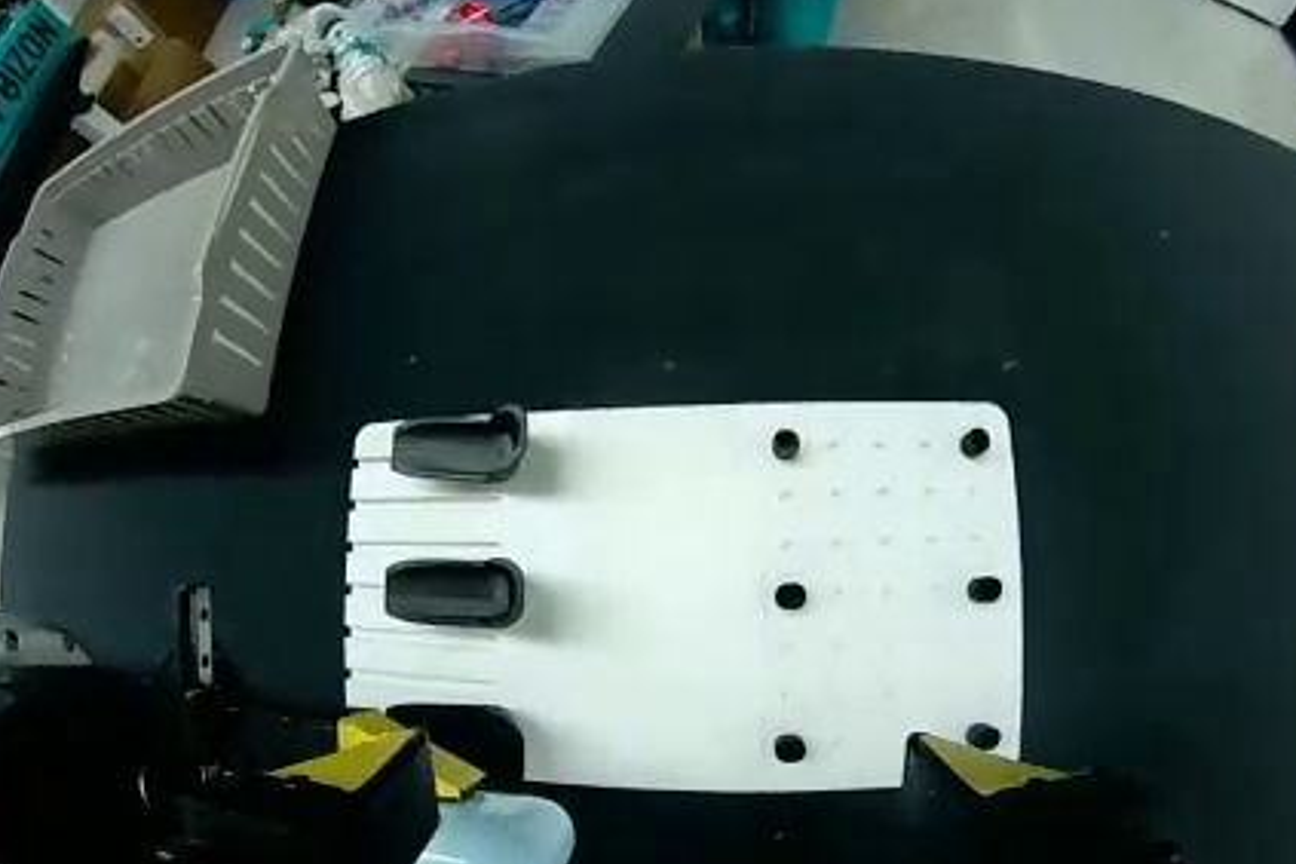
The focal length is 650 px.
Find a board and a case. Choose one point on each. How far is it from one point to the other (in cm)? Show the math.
Board: pixel (687, 595), depth: about 25.8 cm
Case: pixel (488, 853), depth: about 13.5 cm
Gap in the image plane: about 7.0 cm
Depth gap = 25.8 - 13.5 = 12.3 cm
Straight-line distance = sqrt(gap in the image plane^2 + depth gap^2) = sqrt(7.0^2 + 12.3^2) = 14.2 cm
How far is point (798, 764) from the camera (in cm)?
24.2
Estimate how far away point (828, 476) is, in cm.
25.8
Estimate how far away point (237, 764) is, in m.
0.154
